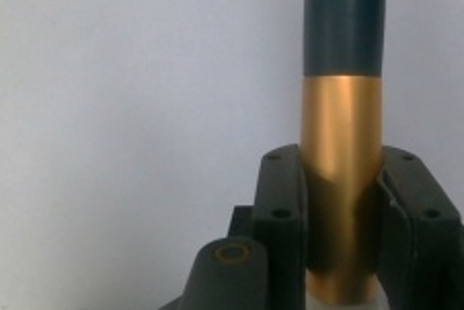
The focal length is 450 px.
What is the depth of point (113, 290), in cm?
14.8
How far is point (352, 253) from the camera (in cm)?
8.7
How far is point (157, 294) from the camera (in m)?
0.147
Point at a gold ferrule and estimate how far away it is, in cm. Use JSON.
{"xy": [341, 118], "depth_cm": 7.8}
